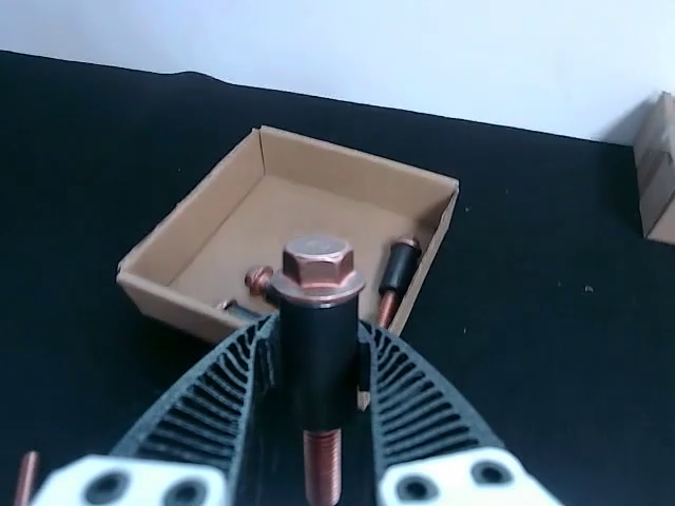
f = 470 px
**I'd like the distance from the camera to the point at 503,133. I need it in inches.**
It's 16.7 inches away.

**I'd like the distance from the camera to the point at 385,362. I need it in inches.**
It's 4.3 inches away.

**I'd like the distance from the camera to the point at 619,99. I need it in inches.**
It's 15.2 inches away.

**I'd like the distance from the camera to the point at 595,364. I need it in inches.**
It's 11.0 inches away.

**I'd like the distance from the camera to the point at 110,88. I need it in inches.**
It's 19.0 inches away.

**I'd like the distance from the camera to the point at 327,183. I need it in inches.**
It's 14.4 inches away.

